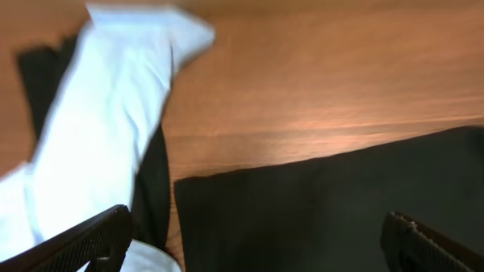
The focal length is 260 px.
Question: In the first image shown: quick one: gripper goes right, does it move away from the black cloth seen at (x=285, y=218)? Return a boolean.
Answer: false

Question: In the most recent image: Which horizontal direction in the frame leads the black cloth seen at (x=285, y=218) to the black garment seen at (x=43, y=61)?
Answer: left

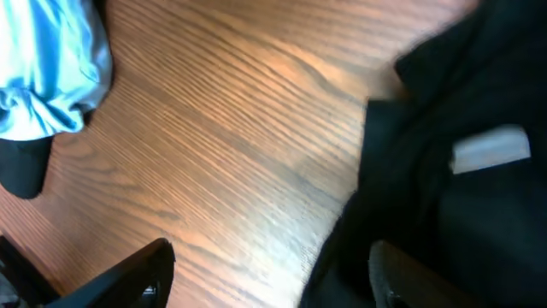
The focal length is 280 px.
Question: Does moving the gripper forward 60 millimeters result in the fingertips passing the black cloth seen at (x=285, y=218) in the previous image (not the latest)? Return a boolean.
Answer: false

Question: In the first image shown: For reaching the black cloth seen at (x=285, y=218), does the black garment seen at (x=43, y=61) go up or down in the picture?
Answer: down

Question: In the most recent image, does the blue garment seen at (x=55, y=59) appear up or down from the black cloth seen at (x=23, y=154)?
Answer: up

